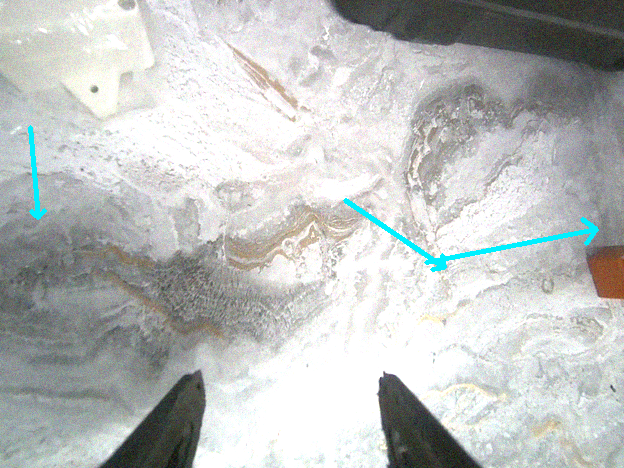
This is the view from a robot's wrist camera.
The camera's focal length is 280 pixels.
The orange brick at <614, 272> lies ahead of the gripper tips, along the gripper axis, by 11.6 cm.
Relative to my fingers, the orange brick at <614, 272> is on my right.
